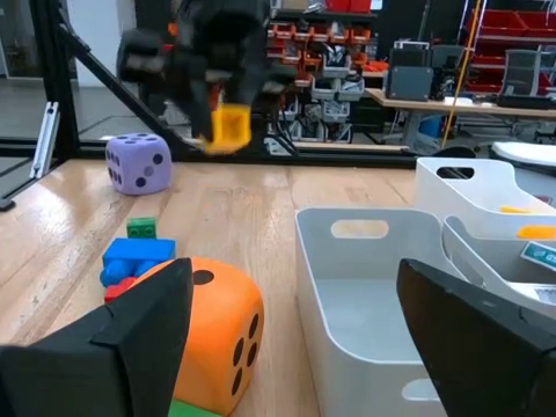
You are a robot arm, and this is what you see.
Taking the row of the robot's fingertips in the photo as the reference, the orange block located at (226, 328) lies below it.
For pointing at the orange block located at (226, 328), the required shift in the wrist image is down.
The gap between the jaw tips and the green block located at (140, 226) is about 13.3 inches.
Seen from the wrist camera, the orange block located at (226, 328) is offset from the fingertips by 1.3 inches left.
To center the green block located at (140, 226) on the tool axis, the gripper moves 5.8 inches left and 4.2 inches down.
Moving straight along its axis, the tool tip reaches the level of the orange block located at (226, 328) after 3.3 inches.
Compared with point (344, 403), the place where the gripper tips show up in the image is higher.
